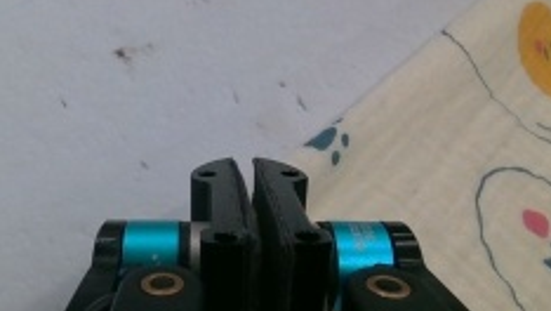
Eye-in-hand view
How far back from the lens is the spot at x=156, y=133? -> 14.4 centimeters
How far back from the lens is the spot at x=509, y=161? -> 16.8 centimeters
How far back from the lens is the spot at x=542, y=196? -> 15.9 centimeters
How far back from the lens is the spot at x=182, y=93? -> 15.6 centimeters
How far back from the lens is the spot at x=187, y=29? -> 17.4 centimeters
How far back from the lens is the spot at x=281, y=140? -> 15.2 centimeters
